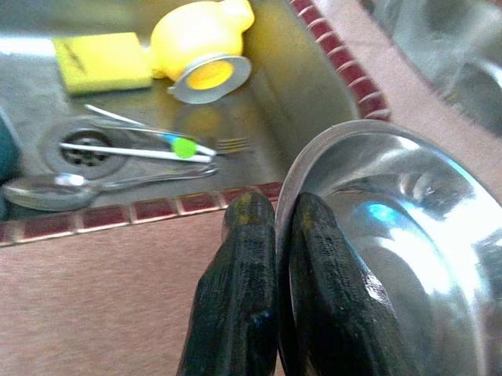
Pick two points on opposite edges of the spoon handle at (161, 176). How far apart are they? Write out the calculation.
Physical size ≈ 11.8 cm
Endpoints: (98, 187), (218, 168)
Size in the image = √((218 − 98)² + (187 − 168)²) = 121 px
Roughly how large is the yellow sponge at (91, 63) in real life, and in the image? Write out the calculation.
Physical size ≈ 8.4 cm
Endpoints: (60, 67), (145, 58)
Size in the image = √((145 − 60)² + (67 − 58)²) = 85 px
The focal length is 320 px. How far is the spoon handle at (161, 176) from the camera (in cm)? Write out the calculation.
Depth = focal length × physical size / size in the image = 320 × 11.8 / 121 = 31.2 cm
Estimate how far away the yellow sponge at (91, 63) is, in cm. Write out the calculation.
Depth = focal length × physical size / size in the image = 320 × 8.4 / 85 = 31.6 cm
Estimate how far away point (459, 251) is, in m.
0.16
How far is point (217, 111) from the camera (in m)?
0.38
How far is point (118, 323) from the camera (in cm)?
13.3
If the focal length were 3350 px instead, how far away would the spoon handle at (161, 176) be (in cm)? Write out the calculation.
Depth = focal length × physical size / size in the image = 3350 × 11.8 / 121 = 326.7 cm
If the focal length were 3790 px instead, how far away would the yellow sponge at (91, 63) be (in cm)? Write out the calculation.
Depth = focal length × physical size / size in the image = 3790 × 8.4 / 85 = 374.5 cm
